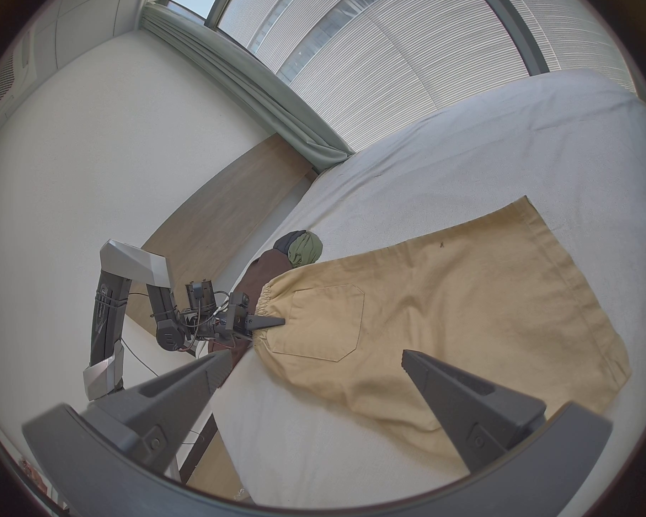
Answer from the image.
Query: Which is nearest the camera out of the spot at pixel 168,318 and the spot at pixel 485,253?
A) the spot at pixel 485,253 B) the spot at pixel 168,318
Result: A) the spot at pixel 485,253
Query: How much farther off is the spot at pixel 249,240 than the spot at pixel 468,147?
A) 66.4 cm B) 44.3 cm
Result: A) 66.4 cm
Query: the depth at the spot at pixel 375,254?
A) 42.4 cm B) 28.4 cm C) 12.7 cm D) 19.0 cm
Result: B) 28.4 cm
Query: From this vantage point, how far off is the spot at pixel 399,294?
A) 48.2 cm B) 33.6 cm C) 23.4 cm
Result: C) 23.4 cm
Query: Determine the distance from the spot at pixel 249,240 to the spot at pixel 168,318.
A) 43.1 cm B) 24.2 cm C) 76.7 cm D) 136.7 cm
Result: C) 76.7 cm
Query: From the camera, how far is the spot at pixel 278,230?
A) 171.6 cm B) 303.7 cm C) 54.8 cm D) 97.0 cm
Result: D) 97.0 cm
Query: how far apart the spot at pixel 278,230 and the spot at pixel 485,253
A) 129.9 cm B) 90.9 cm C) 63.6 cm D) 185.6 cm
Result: B) 90.9 cm
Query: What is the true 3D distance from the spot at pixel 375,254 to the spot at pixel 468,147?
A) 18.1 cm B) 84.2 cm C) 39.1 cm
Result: C) 39.1 cm
